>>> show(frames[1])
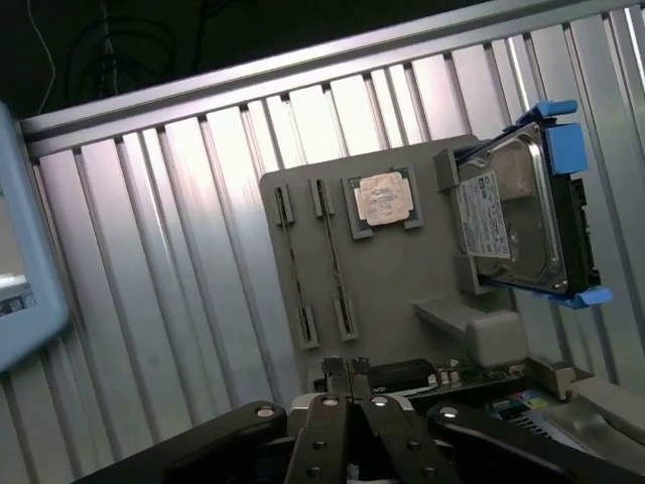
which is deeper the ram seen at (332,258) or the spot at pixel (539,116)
the ram seen at (332,258)
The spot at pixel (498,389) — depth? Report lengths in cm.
36.5 centimeters
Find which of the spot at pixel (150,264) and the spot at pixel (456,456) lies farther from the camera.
the spot at pixel (150,264)
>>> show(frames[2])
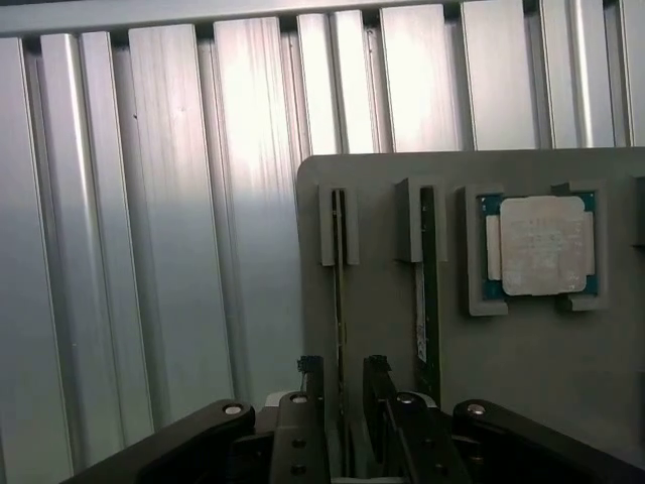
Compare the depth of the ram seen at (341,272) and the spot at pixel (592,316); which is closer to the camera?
the ram seen at (341,272)
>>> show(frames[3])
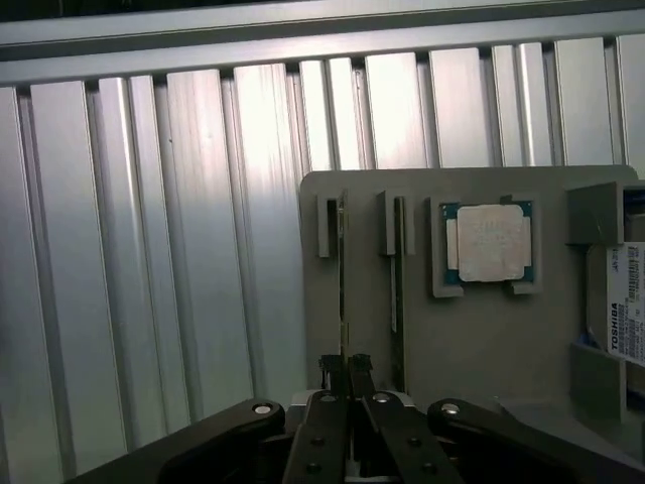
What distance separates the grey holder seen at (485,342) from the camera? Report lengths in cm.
23.7 centimeters
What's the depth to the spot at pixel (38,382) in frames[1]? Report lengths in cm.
36.1 centimeters
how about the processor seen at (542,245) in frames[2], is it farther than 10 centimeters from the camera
yes
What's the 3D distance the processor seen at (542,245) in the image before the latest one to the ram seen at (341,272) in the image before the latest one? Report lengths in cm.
9.1 centimeters
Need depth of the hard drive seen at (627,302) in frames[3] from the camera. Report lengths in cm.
20.2 centimeters
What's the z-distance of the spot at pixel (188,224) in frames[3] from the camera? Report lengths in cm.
23.6 centimeters
